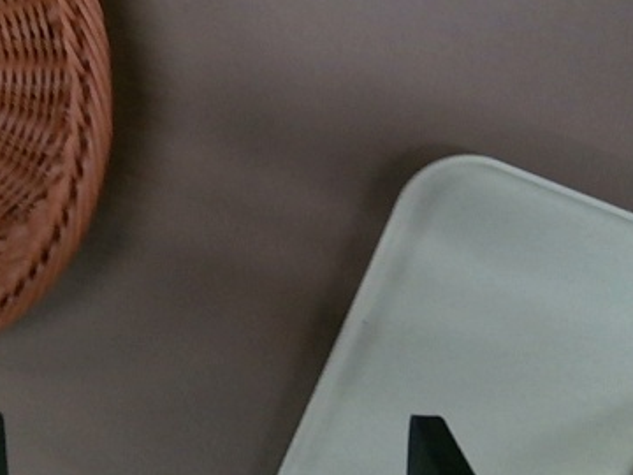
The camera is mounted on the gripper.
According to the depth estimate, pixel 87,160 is 28.6 centimetres from the camera.
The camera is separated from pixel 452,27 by 30.7 centimetres.
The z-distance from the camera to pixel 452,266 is 34.1 centimetres.
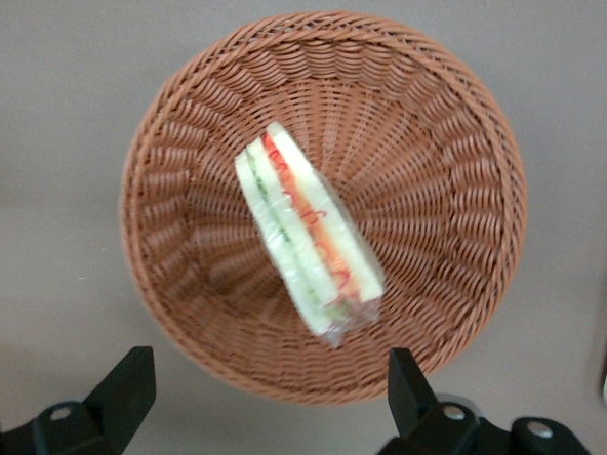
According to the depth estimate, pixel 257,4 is 29.9 centimetres from the camera.
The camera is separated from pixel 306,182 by 25.4 centimetres.
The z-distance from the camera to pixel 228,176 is 31.7 centimetres.
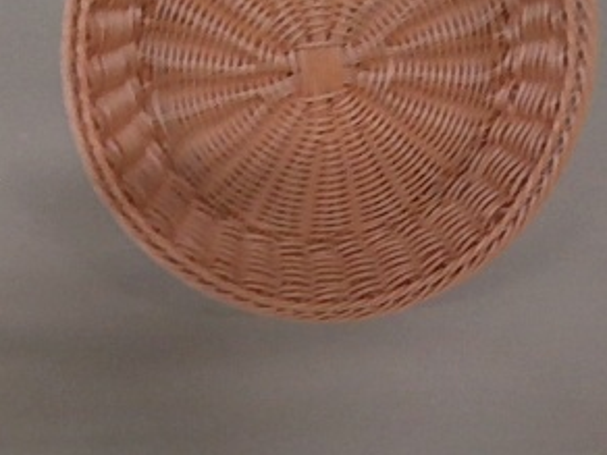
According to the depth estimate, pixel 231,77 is 49.9 centimetres from the camera.
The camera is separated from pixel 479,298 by 55.9 centimetres.
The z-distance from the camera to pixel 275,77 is 49.9 centimetres.
